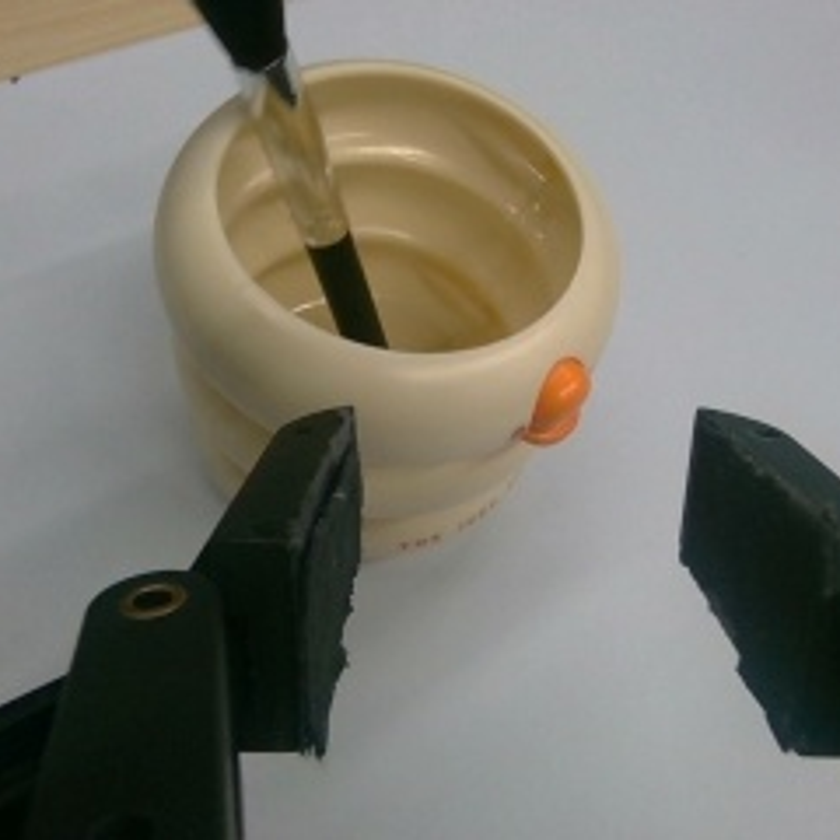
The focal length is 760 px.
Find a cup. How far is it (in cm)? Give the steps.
Location: (481, 225)
Edges: (337, 65), (454, 534)
Apparent size = √((454 - 337)² + (534 - 65)²) = 483 px
Actual size ≈ 12.2 cm
Distance from the camera = focal length × actual size / apparent size = 760 × 12.2 / 483 = 19.2 cm
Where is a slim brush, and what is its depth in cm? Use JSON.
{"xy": [348, 288], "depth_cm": 18.4}
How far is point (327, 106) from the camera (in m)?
0.180
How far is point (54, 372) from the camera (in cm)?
23.3
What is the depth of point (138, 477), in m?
0.224
